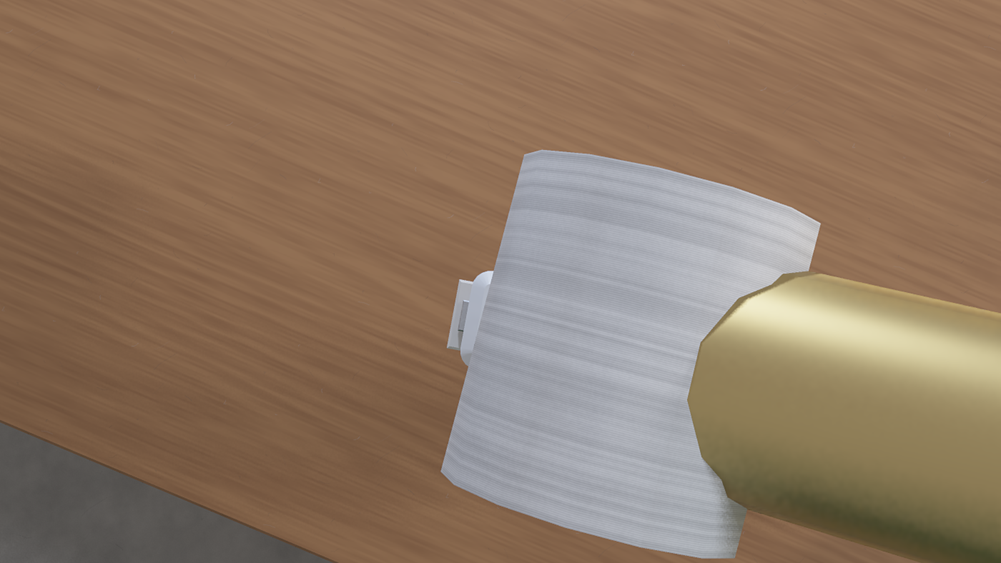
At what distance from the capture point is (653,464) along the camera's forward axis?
11.50 inches

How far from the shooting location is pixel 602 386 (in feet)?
0.959

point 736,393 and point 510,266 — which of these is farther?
point 510,266

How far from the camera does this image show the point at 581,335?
296 mm

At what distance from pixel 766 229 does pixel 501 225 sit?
53.8cm

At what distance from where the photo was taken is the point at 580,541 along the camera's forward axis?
32.57 inches

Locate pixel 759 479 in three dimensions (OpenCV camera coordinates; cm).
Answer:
(6.1, 4.6, 29.2)

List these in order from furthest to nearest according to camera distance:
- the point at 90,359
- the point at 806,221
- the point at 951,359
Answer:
the point at 90,359 > the point at 806,221 > the point at 951,359

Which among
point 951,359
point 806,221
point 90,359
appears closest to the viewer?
point 951,359

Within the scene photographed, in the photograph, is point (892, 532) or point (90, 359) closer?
point (892, 532)

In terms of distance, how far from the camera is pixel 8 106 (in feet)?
2.735

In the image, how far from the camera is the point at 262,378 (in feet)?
2.721

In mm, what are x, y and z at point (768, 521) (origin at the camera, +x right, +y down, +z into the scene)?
(178, 160, 828)

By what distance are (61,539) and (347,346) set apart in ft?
2.497

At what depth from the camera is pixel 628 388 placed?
0.292 m

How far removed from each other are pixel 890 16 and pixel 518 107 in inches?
10.15

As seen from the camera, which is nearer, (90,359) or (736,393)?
(736,393)

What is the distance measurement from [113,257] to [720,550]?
0.616 metres

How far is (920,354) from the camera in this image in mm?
278

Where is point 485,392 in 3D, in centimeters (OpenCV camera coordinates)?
(-0.4, 2.8, 31.2)

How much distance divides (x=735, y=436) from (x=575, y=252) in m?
0.058

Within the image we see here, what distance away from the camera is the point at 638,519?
29.2 cm

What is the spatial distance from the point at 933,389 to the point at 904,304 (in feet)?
0.086
